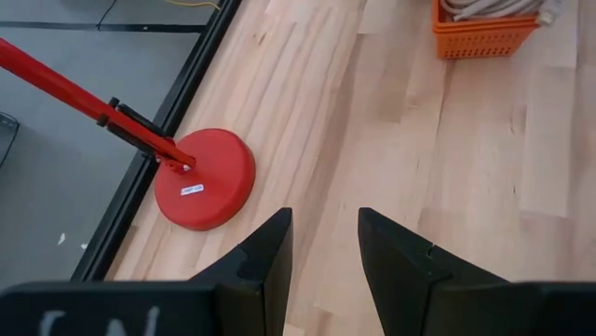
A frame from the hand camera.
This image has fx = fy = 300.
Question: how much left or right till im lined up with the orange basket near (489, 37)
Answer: 213 mm right

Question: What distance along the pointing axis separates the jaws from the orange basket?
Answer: 291 mm

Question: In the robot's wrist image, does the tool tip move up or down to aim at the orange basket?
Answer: up

